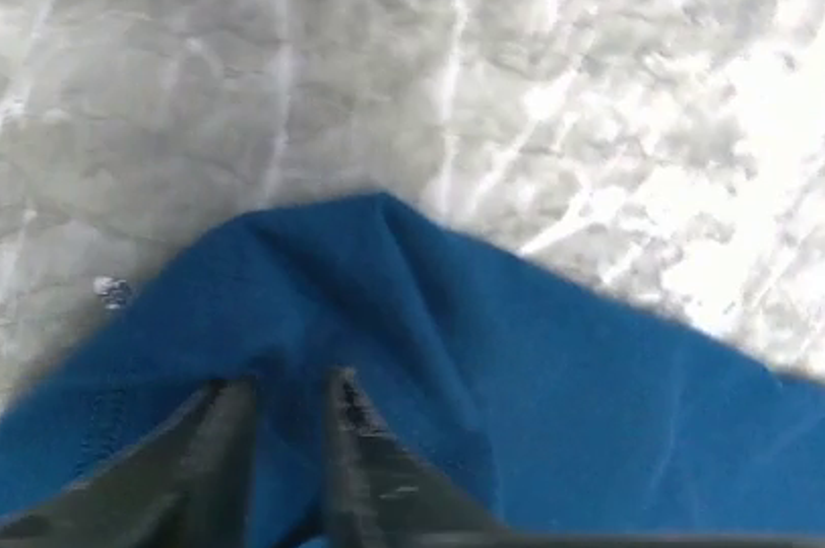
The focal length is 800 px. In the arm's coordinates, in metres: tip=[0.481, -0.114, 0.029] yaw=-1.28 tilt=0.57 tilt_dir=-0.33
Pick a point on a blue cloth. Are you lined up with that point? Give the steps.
Blue cloth: at (590, 415)
Going straight down, the gripper lands at: (274, 362)
Gap right in the image ≈ 0.079 m
Gap up in the image ≈ -0.029 m
Image right, in the arm's axes = (cos(yaw), sin(yaw)) = (cos(-1.28), sin(-1.28)) = (0.287, -0.958)
Image up, in the arm's axes = (-sin(yaw), cos(yaw)) = (0.958, 0.287)
Move = gap right × image right + gap up × image up = 0.079 × (0.287, -0.958) + (-0.029) × (0.958, 0.287) = (-0.005, -0.084) m
Goal = tip + move = (0.481, -0.114) + (-0.005, -0.084) = (0.476, -0.198) m
Distance to move = √((-0.005)² + (-0.084)²) = 0.084 m
Lined up (within 0.02 m)? 0.084 ≥ 0.02, so no
